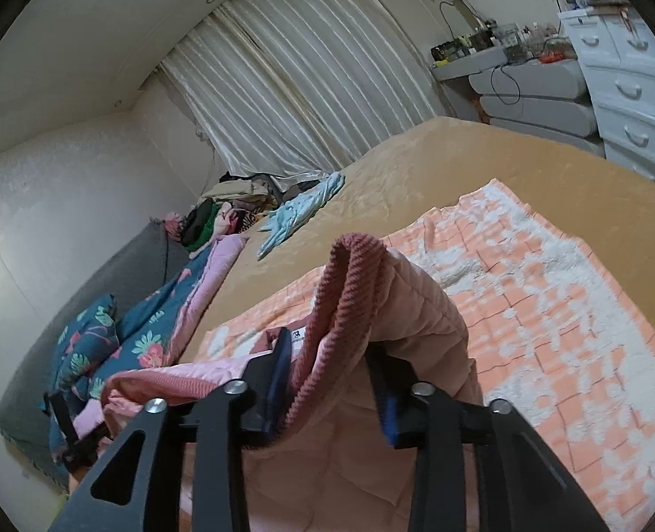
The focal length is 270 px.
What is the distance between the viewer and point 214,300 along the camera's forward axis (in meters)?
1.144

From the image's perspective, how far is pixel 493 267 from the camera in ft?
1.127

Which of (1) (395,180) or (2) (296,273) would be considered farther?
(1) (395,180)

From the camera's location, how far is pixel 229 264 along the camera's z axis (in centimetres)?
140.5

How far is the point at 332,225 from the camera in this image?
3.001ft

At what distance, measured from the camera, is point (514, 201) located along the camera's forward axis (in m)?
0.410

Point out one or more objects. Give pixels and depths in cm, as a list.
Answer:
- blanket (550, 315): 23.4 cm
- jacket (353, 473): 10.5 cm

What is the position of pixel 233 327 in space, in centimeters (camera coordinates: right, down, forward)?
(-29.3, 18.8, 78.3)

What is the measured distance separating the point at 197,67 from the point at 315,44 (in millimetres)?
1244

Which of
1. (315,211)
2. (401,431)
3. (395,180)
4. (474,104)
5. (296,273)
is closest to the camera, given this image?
(401,431)

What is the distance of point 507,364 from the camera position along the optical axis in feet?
0.768

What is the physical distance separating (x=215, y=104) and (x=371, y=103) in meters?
1.579

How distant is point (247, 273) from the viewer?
112.3cm

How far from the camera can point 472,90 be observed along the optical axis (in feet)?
6.000

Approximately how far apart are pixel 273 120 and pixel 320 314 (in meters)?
2.732

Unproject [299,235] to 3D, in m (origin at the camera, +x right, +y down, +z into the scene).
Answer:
(-0.111, -0.122, 1.070)

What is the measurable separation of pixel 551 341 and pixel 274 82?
2.766 meters

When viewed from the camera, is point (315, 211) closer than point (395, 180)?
No
